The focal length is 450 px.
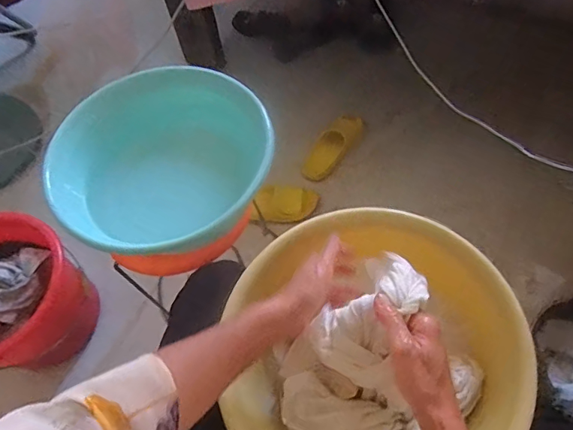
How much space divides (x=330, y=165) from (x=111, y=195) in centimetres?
65.6

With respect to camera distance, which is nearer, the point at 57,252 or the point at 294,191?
the point at 57,252

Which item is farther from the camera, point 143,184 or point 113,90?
point 143,184

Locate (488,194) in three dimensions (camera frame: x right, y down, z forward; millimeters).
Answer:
(552, -57, 1204)

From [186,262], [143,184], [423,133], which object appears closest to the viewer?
[186,262]

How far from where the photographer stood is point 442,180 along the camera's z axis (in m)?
1.265

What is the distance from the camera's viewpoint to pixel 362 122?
1346 millimetres

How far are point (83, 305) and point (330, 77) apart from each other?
0.938 m

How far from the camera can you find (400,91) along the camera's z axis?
1318 millimetres

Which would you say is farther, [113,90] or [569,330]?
[569,330]

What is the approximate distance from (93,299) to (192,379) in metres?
0.748

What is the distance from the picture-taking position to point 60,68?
178.6cm

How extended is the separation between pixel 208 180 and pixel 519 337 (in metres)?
0.621

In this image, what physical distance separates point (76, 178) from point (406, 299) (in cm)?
61.2

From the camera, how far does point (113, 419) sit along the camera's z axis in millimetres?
395

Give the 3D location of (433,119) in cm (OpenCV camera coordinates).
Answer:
(42.7, -27.8, 129.0)

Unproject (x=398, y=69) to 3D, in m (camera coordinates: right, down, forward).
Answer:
(0.331, -0.429, 1.321)

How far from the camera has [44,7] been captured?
5.743 ft

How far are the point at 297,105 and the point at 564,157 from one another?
776 millimetres

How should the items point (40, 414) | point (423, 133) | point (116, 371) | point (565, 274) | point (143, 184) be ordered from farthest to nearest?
point (423, 133) → point (565, 274) → point (143, 184) → point (116, 371) → point (40, 414)

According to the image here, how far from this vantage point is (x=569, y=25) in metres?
1.065

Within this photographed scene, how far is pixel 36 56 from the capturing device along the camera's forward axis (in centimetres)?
166.2

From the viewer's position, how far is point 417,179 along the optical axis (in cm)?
130.0
